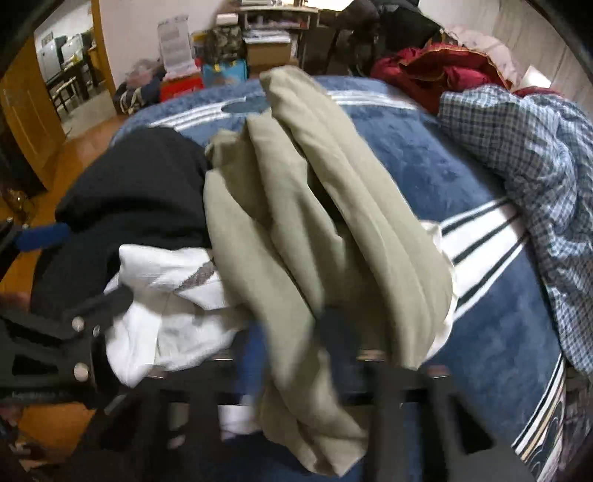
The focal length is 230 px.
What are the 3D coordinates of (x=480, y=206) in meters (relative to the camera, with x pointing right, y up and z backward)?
(0.326, 0.079, -0.302)

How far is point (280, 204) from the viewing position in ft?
0.371

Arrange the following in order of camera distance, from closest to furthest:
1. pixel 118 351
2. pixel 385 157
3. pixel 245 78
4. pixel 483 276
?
pixel 118 351 → pixel 483 276 → pixel 385 157 → pixel 245 78

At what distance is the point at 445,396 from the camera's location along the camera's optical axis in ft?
0.157

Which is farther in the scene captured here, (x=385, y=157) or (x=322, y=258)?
(x=385, y=157)

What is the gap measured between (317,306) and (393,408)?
2.49 inches

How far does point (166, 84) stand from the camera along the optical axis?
3.342 feet

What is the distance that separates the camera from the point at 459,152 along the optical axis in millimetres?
373

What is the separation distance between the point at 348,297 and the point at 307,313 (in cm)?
2.1

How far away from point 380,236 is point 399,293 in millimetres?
27

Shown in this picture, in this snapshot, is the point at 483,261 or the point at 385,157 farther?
the point at 385,157

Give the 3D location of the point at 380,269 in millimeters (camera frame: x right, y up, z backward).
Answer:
(37, -8, -95)

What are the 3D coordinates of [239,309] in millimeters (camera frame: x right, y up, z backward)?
(-32, -33, -122)

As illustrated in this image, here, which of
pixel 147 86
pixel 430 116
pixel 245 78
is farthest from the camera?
pixel 245 78

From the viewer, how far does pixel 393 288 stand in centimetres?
9.4

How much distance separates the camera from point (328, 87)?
432 millimetres

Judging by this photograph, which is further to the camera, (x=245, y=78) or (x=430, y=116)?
(x=245, y=78)

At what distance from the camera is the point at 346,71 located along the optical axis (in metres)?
1.144

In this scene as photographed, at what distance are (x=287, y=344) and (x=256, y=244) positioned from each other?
0.176ft

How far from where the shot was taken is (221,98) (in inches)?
15.09

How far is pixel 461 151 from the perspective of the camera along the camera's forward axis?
375mm

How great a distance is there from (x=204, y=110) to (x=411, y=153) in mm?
396

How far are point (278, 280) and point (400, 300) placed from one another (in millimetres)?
59
